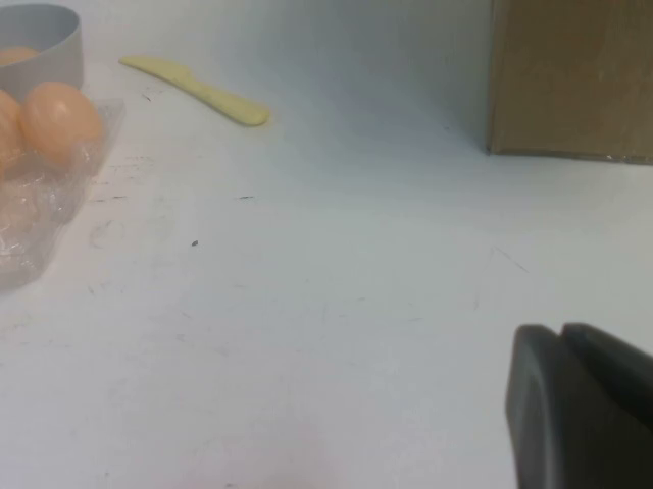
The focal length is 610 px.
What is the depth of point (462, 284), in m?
0.296
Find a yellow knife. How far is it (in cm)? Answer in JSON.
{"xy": [248, 112], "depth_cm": 43.4}
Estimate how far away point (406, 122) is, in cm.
41.4
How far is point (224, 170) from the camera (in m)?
0.388
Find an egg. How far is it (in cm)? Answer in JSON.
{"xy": [59, 119], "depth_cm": 37.6}
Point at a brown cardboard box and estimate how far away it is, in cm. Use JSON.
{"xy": [572, 75], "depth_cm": 33.6}
